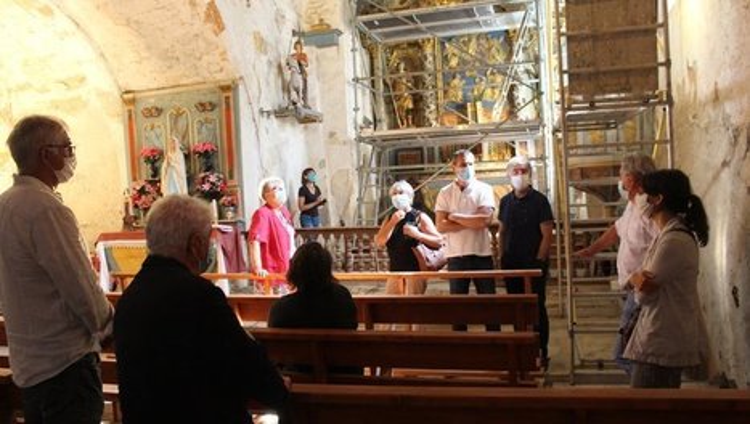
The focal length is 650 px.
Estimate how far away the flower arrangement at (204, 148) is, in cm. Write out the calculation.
Endpoints: (192, 152), (217, 147)
True size ≈ 36.2 cm
Apparent size = √((217 - 192)² + (152 - 147)²) = 25 px
Distance from the camera = focal length × true size / apparent size = 650 × 36.2 / 25 = 941.2 cm
